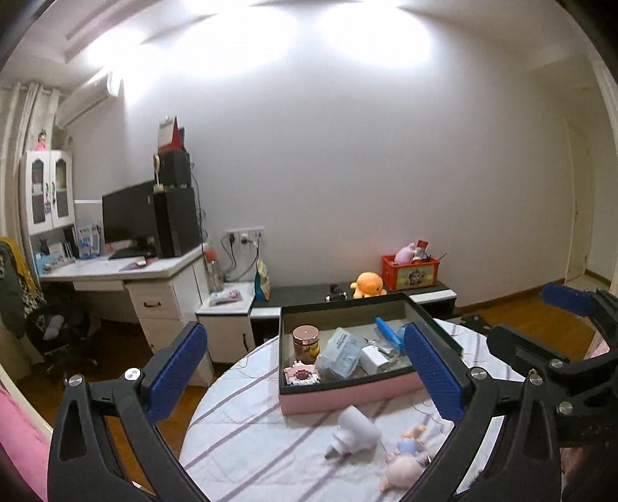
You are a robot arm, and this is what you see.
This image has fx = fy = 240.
How much distance separates the camera from the surface at (498, 284)? A rough figure will do. Say it as you would aloud. Five feet
What depth does the camera see the surface at (171, 152) at? A rough figure will do. Say it as you would aloud. Three feet
depth check: the surface at (208, 264) beyond the surface at (118, 309)? Yes or no? No
i need the depth for the surface at (124, 225)
A rough figure will do. Say it as you would aloud. Four feet
At what distance from the camera does the surface at (323, 245) appear? A rough figure will do. Say it as you would aloud. Five feet
Does the surface at (188, 356) fall at a range of less than 0.4 feet from the camera? Yes or no? Yes
